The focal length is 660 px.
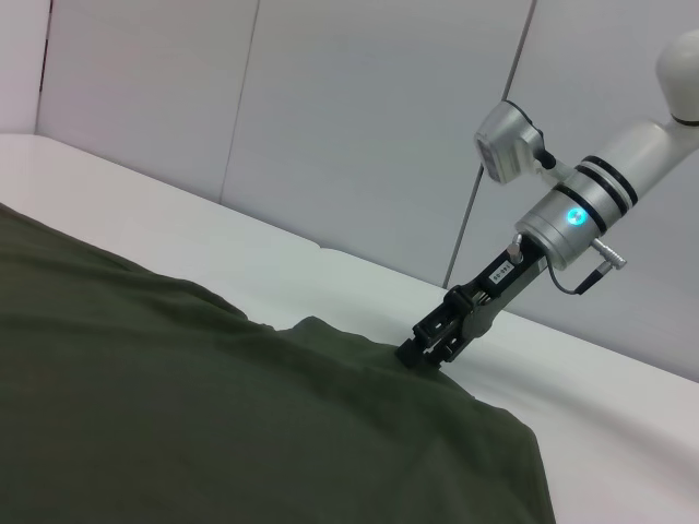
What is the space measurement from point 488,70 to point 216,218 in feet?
1.376

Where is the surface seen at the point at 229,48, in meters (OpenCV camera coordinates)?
(-0.165, -0.320, 0.980)

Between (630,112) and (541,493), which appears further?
(630,112)

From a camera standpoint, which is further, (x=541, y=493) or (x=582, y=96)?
(x=582, y=96)

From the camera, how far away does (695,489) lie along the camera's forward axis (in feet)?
1.725

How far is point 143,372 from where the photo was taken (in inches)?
19.03

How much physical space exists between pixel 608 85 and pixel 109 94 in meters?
0.753

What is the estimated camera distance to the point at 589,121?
2.604ft

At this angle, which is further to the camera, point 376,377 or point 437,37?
point 437,37

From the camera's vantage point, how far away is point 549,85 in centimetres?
80.5

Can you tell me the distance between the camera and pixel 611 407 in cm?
64.4

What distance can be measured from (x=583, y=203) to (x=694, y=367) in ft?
1.256

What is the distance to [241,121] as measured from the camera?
993 mm

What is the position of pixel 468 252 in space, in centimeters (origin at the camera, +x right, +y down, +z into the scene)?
(16.6, -1.8, 88.0)

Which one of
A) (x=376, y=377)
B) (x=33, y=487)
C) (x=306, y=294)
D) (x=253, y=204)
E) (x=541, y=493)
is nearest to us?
(x=33, y=487)

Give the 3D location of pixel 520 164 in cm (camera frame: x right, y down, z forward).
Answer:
(15.1, -8.7, 56.6)

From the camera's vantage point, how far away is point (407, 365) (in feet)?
1.918

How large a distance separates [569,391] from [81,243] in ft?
1.702

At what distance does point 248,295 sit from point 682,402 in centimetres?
47.1

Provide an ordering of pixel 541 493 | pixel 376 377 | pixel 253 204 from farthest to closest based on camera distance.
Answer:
pixel 253 204 > pixel 376 377 > pixel 541 493

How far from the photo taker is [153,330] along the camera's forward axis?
554 millimetres

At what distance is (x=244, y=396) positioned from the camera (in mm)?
485

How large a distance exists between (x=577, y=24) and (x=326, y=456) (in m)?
0.605
